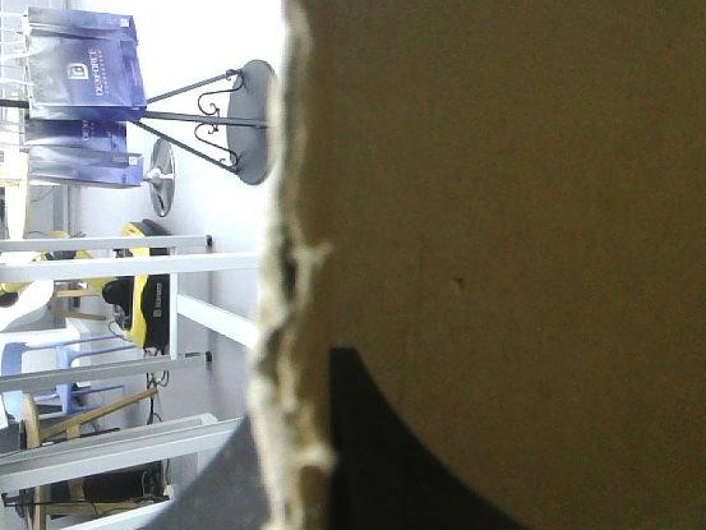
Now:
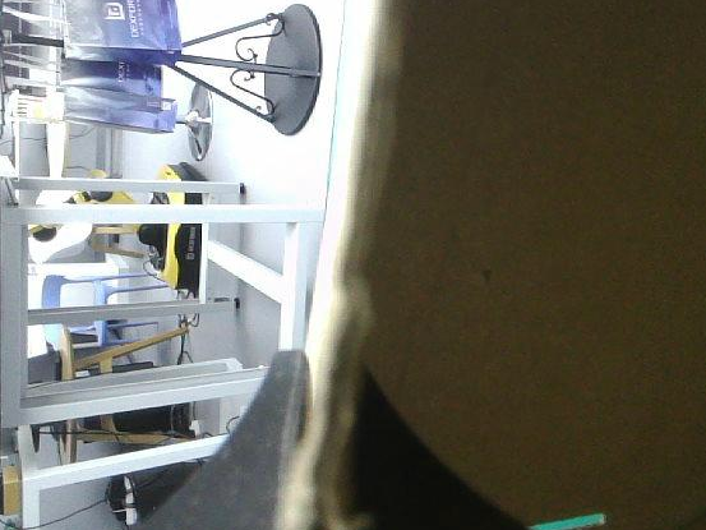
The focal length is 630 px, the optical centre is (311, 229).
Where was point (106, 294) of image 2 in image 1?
[69, 358]
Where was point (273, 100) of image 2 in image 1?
[237, 151]
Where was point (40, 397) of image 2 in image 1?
[12, 464]
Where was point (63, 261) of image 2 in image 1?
[22, 328]
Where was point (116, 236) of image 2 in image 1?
[77, 300]
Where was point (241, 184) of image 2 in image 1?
[208, 236]
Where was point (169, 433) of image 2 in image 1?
[143, 498]
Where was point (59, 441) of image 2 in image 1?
[26, 517]
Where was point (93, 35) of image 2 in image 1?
[58, 94]
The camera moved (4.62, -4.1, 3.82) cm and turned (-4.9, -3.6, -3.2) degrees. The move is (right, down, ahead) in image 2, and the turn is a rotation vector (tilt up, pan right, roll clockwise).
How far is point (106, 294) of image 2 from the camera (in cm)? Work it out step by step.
Match in image 1: (69, 358)
Lens distortion: small
With the camera's turn undone = (69, 358) rotated by (4.9, 3.6, 3.2) degrees = (111, 288)
Disparity in y = 288 − 294 = -6 px, too small to triangulate
Depth ≈ 520.6 cm
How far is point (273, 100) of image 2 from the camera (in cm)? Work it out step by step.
Match in image 1: (237, 151)
Lens distortion: small
With the camera's turn undone = (237, 151) rotated by (4.9, 3.6, 3.2) degrees = (282, 93)
Disparity in x = 282 − 273 = 9 px, too small to triangulate
Depth ≈ 343.8 cm
